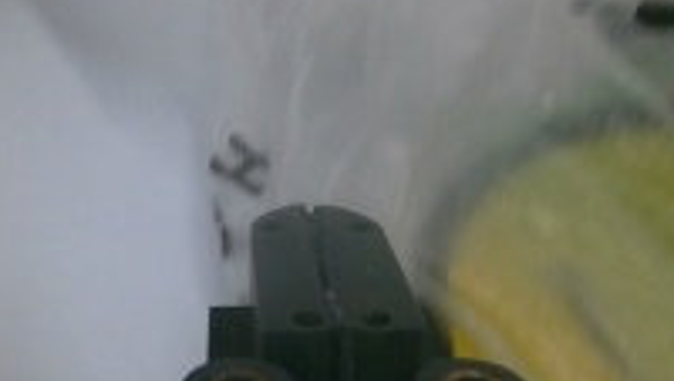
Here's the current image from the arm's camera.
z offset the spot at <193, 59> from the spot at <409, 190> (cm):
2.7
distance camera to the spot at <409, 75> (cm):
16.8
camera range to the spot at <180, 62> (cm):
17.3
range delta the spot at <170, 139> minus the spot at <635, 332> (cm):
4.3
depth to the spot at <547, 52> (cm):
17.5
